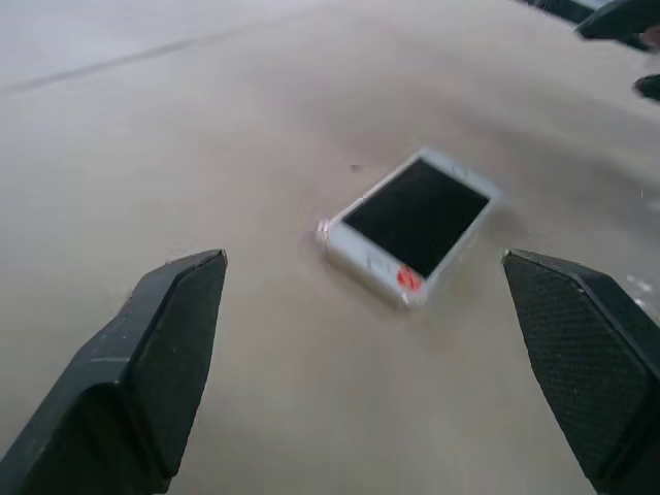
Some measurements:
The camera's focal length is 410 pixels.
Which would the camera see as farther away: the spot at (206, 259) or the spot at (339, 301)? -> The spot at (339, 301) lies farther out.
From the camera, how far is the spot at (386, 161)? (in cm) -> Its depth is about 26.5 centimeters.
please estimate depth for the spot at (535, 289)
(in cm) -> Roughly 8.5 centimeters from the viewpoint.
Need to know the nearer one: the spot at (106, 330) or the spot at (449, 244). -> The spot at (106, 330), I think.
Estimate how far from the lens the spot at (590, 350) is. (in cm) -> Its depth is about 6.8 centimeters.
